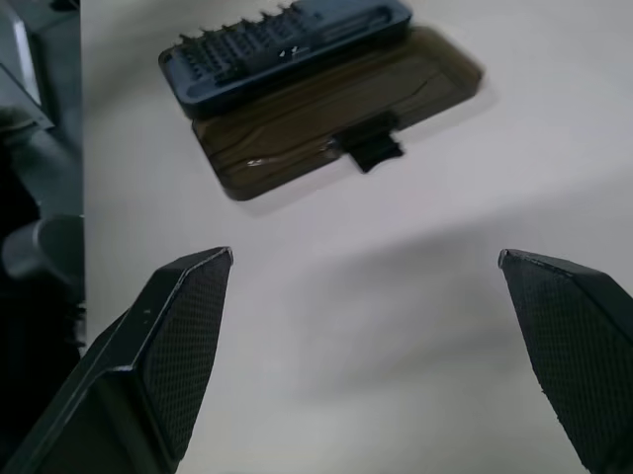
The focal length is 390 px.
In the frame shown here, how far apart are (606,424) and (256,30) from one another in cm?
32.1

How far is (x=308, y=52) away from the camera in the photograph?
0.290m

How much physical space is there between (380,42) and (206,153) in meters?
0.161

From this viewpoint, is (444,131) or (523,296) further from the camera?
(444,131)

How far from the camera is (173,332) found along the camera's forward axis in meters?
0.066

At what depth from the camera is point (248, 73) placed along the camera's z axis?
285mm

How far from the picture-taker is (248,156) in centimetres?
26.7

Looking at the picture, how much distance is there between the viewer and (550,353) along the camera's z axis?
0.081m

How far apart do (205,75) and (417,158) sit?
167 millimetres

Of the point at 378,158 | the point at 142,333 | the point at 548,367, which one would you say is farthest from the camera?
the point at 378,158

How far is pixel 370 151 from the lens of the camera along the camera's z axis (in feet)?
0.856

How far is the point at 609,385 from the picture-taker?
0.208 ft

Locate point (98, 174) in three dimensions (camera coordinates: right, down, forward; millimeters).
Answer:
(-158, -46, 287)

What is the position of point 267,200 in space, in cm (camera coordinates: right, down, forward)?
(-2.8, -2.3, 25.2)

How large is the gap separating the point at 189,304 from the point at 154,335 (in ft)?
0.041

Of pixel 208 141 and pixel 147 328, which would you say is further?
pixel 208 141

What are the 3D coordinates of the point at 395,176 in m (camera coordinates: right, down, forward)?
(0.054, -0.039, 0.251)

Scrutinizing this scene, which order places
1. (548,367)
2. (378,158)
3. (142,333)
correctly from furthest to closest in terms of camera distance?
(378,158)
(548,367)
(142,333)

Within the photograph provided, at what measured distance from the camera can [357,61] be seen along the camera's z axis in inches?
11.76

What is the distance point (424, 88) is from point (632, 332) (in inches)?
9.92

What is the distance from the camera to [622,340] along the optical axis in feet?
0.199

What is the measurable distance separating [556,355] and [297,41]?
0.277 metres

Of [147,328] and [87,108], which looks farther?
[87,108]
